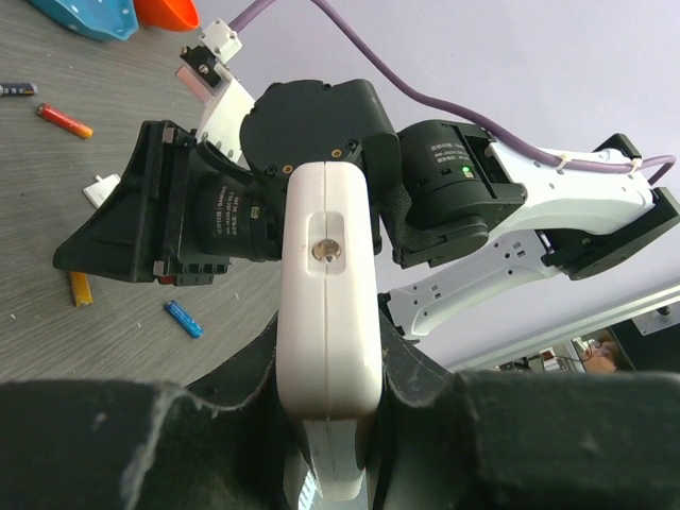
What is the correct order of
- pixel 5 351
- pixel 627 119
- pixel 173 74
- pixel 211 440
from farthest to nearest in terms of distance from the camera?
pixel 627 119, pixel 173 74, pixel 5 351, pixel 211 440

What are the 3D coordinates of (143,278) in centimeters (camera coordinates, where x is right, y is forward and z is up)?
(-12.0, 25.3, -1.3)

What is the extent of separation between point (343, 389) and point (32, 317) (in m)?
0.274

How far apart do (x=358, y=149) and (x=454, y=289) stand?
340 millimetres

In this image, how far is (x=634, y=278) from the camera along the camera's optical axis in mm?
784

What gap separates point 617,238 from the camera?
14.78 inches

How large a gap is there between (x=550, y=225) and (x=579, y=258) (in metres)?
0.123

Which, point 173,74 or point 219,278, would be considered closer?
point 219,278

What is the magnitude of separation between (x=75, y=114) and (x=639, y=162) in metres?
0.500

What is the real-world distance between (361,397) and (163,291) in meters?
0.351

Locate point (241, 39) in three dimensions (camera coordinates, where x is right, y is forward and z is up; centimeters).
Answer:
(-19.2, 79.9, 42.0)

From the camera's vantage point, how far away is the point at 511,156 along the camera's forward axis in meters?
0.281

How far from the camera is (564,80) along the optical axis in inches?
28.66

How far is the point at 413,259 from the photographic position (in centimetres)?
25.2

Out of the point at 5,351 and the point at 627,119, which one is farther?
the point at 627,119

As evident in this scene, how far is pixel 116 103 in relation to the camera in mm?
433

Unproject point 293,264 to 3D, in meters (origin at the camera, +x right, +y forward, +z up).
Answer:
(-0.009, 0.080, -0.001)

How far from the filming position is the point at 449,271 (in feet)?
1.626

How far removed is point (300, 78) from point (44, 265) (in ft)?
2.088

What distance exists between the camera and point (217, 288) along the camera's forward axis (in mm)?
460

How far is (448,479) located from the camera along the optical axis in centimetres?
3.8

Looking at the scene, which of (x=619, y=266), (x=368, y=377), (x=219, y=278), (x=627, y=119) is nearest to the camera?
(x=368, y=377)
